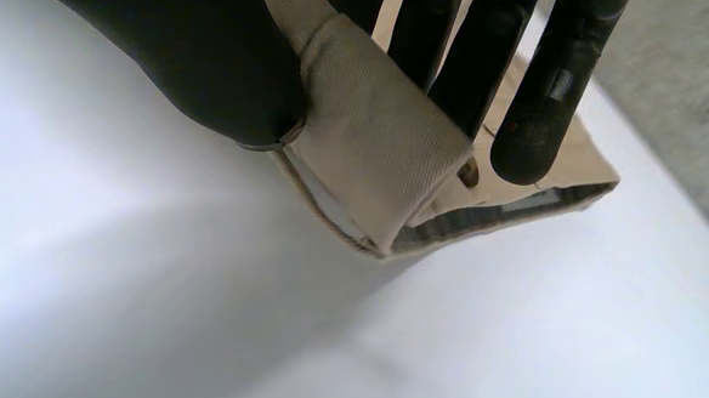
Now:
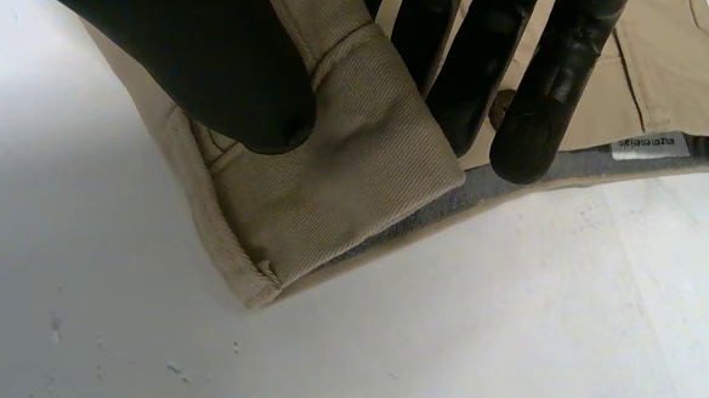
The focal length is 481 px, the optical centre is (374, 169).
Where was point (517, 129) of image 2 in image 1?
on the gripper
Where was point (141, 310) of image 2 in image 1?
out of view
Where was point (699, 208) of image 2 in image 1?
[471, 386]
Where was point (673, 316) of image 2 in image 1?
out of view
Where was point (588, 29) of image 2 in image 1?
on the gripper
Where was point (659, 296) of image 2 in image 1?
out of view
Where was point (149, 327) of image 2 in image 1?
out of view
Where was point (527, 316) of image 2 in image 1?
out of view
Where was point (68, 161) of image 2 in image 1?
out of view
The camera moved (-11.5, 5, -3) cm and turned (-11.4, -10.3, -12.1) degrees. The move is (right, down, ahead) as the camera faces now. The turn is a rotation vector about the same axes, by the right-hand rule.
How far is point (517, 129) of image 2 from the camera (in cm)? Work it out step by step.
Same point in image 1: it moves with the camera, so can't triangulate
Depth by eye ≈ 11.8 cm
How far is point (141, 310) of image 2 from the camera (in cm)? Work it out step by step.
Same point in image 1: out of view, so can't triangulate
Depth by eye ≈ 12.7 cm
